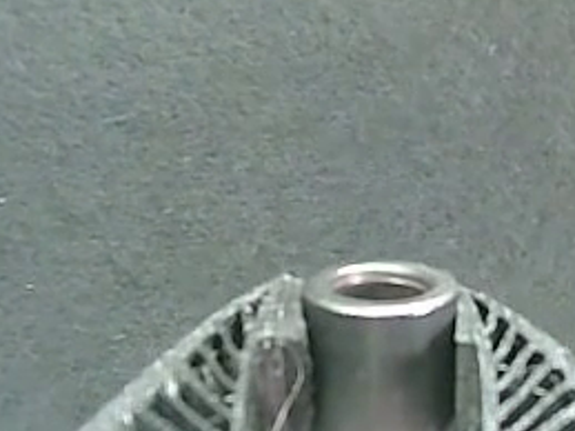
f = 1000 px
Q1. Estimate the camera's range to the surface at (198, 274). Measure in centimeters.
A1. 21.0 cm, roughly.

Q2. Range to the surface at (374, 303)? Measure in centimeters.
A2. Approximately 12.5 cm.

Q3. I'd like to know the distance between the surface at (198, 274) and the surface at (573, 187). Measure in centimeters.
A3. approx 10.4 cm

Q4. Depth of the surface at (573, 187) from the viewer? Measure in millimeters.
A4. It's 254 mm away.

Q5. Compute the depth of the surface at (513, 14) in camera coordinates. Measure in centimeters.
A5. 26.8 cm.

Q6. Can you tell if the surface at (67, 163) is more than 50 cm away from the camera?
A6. No

